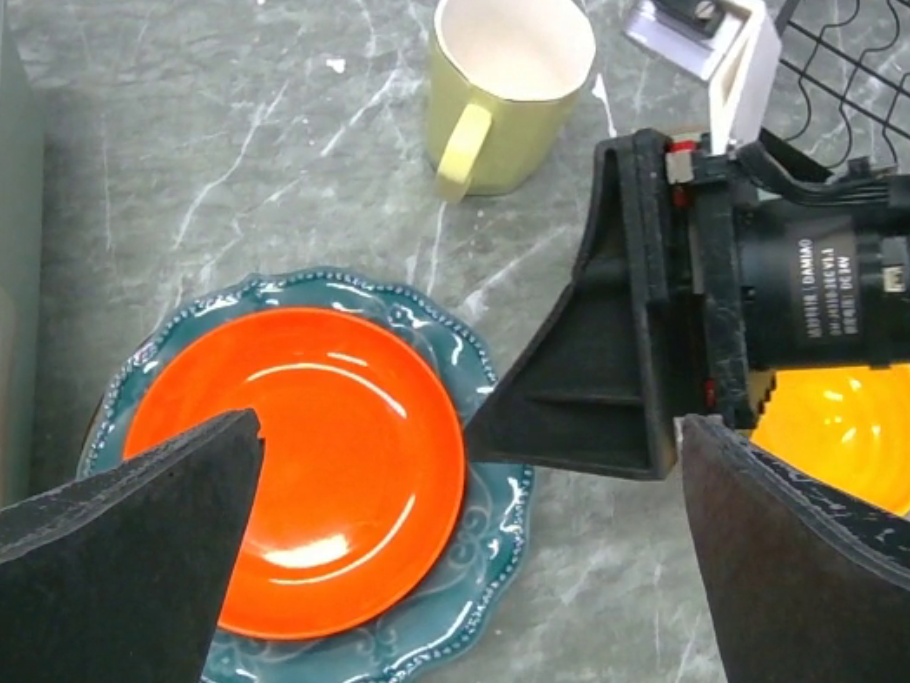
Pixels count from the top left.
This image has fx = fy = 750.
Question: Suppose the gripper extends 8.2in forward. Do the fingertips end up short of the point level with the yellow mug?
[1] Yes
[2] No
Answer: 1

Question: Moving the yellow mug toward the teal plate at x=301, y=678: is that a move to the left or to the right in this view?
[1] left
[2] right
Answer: 1

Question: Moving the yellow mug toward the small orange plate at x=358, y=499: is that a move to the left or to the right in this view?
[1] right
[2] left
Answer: 2

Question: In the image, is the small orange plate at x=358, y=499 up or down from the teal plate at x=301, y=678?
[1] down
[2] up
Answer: 2

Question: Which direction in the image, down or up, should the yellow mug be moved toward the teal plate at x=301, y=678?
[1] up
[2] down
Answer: 2

